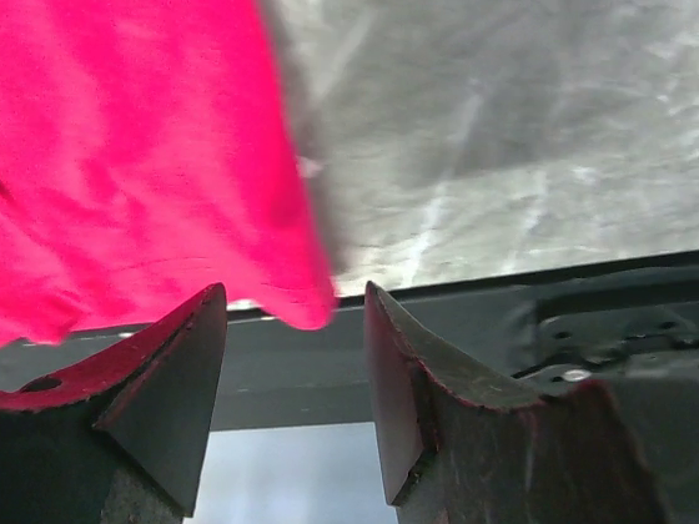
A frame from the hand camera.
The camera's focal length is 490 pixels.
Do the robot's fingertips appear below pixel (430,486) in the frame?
no
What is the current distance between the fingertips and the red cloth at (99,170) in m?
0.082
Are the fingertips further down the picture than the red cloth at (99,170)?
yes
